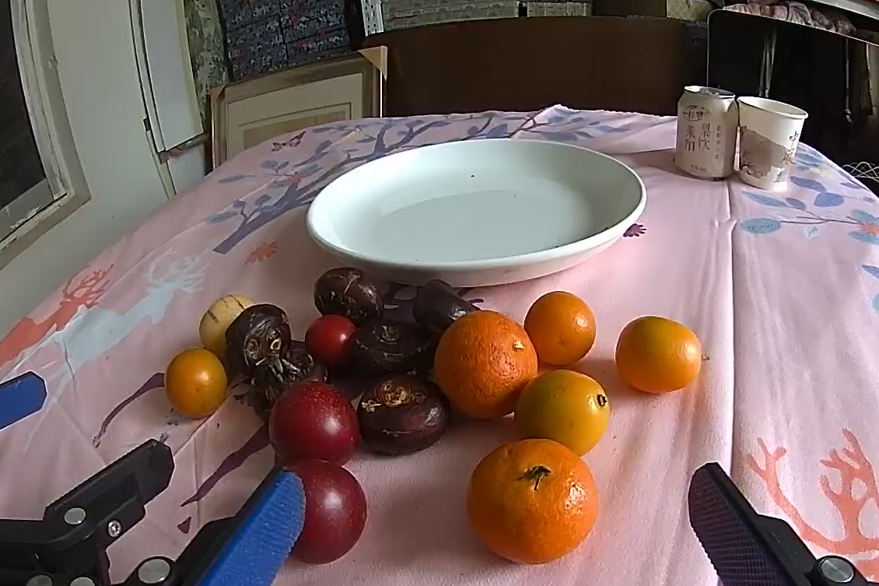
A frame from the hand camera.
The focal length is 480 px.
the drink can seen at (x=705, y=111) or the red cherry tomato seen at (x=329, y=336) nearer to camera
The red cherry tomato, I think.
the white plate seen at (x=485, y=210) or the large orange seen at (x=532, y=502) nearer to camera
The large orange, I think.
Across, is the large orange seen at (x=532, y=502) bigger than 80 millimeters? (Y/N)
N
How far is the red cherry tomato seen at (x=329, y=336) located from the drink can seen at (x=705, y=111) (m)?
0.393 meters or so.
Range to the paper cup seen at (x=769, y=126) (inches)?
14.5 inches, roughly.
